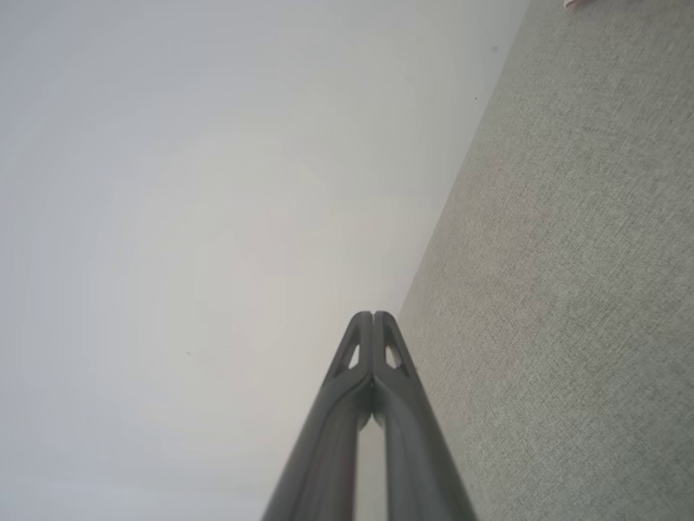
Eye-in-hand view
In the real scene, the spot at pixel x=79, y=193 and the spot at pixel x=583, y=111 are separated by 55.9 cm, point to point.
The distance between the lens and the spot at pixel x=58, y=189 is 47.4 cm.
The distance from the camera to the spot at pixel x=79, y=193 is 47.9 cm.
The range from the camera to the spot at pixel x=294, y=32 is 43.7 cm.
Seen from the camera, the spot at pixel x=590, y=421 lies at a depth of 14.7 cm.
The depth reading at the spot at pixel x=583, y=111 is 18.8 cm.
